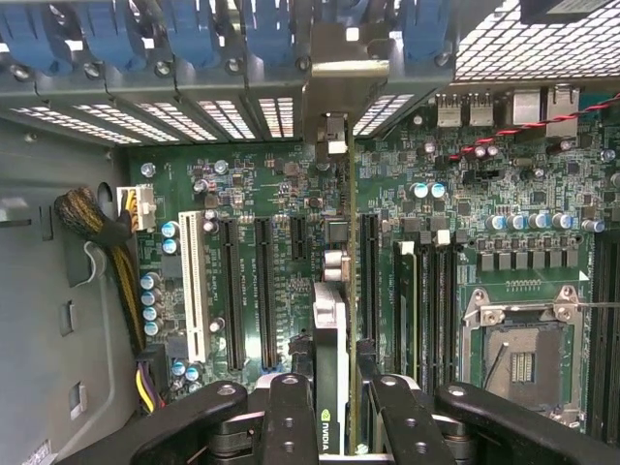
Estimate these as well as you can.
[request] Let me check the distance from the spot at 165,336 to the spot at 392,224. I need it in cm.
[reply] roughly 15.1 cm
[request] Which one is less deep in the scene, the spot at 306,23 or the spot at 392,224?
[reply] The spot at 306,23, I think.
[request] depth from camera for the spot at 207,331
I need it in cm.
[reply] Roughly 22.2 cm.
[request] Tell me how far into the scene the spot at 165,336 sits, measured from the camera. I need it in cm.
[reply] I'd say 22.7 cm.
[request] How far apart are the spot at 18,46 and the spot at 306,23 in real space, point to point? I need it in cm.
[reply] approx 7.4 cm
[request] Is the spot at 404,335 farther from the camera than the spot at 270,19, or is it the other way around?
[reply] That would be the spot at 404,335.
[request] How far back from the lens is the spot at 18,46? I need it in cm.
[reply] It's about 9.5 cm away.
